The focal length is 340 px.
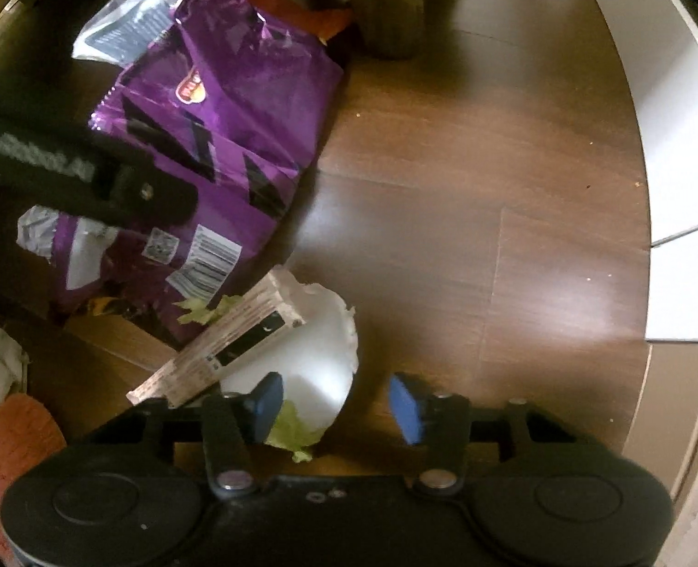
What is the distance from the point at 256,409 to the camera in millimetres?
93

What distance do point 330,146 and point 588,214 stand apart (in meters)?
0.175

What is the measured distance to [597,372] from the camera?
170 millimetres

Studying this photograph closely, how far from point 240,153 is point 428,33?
0.583 feet

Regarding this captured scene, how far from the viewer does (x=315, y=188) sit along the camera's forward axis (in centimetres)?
20.3

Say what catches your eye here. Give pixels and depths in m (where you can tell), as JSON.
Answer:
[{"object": "purple bag", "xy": [217, 124], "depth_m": 0.148}, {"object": "striped wrapper", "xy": [226, 350]}, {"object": "orange cloth", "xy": [18, 429]}, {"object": "white cup", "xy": [309, 355]}]

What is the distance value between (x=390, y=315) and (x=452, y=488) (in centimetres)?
14.0

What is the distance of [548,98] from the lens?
0.191 metres

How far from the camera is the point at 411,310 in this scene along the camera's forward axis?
0.189 metres

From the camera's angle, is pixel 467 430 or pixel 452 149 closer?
pixel 467 430

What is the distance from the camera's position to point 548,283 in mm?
182

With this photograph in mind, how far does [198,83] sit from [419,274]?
0.513 ft

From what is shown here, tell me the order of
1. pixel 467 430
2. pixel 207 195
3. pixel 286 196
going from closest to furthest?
pixel 467 430, pixel 207 195, pixel 286 196

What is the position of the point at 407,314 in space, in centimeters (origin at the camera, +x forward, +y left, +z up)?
(18.9, -3.3, -1.7)

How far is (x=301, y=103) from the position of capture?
18.5cm

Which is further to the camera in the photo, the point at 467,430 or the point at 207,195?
the point at 207,195

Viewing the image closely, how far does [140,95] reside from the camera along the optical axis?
117 mm

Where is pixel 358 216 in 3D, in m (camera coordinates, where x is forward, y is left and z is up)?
(0.198, -0.006, 0.039)
